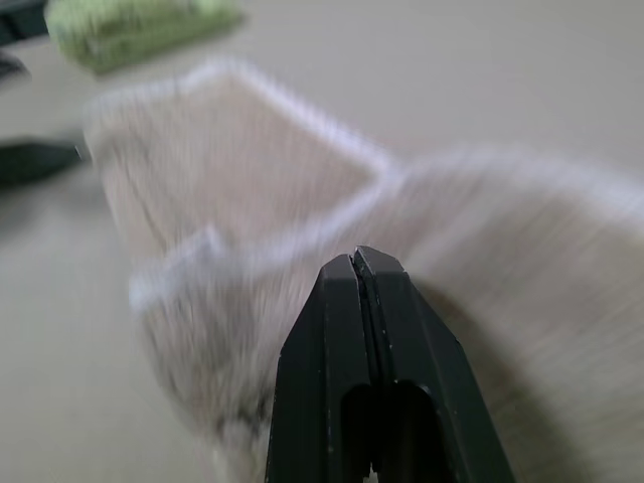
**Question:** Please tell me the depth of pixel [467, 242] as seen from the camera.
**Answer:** roughly 0.100 meters

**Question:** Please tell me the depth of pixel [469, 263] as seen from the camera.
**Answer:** roughly 0.096 meters

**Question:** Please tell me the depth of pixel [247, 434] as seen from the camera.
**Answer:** roughly 0.079 meters

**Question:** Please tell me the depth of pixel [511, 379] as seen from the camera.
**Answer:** roughly 0.077 meters

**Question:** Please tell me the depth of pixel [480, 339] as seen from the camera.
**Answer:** roughly 0.084 meters

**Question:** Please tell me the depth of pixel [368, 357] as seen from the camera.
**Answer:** roughly 0.063 meters

